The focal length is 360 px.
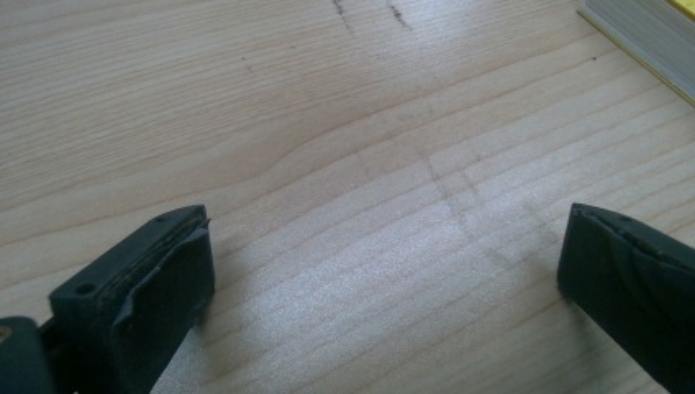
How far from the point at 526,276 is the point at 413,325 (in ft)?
0.114

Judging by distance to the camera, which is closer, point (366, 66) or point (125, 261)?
point (125, 261)

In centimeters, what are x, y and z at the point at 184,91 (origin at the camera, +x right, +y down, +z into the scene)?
(-5.9, -3.9, 12.9)

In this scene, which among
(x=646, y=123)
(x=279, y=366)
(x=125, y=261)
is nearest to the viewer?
(x=125, y=261)

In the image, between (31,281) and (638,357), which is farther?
(31,281)

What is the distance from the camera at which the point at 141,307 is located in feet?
0.199

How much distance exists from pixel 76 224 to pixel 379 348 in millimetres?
97

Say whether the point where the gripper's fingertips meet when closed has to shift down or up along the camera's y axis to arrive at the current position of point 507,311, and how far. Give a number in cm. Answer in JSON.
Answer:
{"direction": "down", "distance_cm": 2.3}

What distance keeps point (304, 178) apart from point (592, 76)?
0.366ft

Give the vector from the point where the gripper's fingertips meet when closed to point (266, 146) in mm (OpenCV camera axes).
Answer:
(-37, -24, 4)

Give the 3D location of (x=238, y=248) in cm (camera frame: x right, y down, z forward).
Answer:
(-3.2, 1.5, 10.3)

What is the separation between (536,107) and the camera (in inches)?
4.86

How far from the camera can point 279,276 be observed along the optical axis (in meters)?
0.099

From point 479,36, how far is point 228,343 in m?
0.138

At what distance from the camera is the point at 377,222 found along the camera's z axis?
10.6 cm

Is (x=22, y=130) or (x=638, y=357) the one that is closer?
(x=638, y=357)

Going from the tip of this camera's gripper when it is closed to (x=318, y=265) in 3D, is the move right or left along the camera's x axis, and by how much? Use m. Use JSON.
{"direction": "left", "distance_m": 0.018}

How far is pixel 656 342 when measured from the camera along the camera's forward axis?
64 mm

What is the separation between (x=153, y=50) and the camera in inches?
5.42

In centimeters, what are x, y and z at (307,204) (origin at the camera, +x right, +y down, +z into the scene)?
(-1.2, 0.2, 10.9)

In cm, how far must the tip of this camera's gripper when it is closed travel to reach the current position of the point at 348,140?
2.8

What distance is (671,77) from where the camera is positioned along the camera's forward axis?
127mm

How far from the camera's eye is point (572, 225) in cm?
8.1

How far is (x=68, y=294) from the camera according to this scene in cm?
5.2

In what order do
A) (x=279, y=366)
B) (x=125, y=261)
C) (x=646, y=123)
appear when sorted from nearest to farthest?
(x=125, y=261) < (x=279, y=366) < (x=646, y=123)

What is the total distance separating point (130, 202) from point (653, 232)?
13.4 centimetres
